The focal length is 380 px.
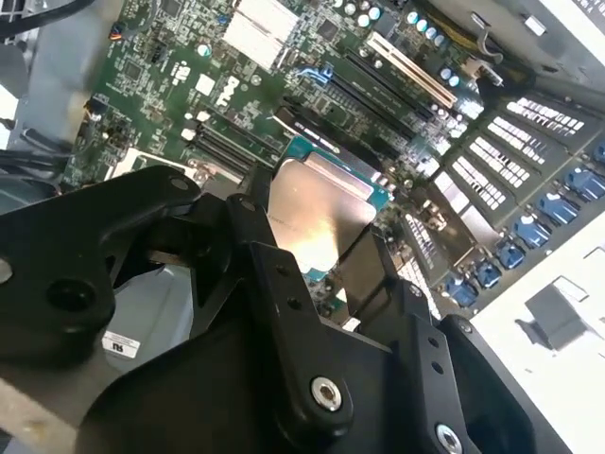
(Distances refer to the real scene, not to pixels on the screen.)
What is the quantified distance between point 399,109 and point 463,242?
4.88 inches

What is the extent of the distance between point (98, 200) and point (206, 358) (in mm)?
45

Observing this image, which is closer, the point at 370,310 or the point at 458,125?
the point at 370,310

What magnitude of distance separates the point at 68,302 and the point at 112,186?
0.112ft

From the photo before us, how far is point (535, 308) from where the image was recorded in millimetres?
337

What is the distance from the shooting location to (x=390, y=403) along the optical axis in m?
0.075

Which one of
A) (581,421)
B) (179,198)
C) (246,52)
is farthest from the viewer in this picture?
(581,421)

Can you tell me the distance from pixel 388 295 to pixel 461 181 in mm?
223

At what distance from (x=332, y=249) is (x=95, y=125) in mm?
272

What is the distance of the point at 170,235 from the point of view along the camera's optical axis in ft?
0.332

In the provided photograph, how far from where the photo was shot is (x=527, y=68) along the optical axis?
9.67 inches

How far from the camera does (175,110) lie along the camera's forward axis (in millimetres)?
315

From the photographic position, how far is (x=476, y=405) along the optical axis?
3.72 inches

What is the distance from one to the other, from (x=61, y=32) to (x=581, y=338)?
0.478m

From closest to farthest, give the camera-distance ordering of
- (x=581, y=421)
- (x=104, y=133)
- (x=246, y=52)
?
1. (x=246, y=52)
2. (x=104, y=133)
3. (x=581, y=421)

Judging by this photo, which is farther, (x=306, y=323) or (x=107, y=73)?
(x=107, y=73)

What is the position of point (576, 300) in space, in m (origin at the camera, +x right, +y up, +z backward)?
(0.320, -0.086, -0.432)

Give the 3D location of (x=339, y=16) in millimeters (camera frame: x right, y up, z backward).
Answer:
(29, 157, -278)

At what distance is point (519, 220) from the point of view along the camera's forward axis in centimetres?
23.9

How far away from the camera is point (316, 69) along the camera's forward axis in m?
0.286

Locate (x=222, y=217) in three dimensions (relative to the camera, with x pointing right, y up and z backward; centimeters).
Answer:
(-2.3, 0.3, -11.0)

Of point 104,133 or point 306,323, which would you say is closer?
point 306,323

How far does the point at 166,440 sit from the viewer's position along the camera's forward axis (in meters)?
0.053
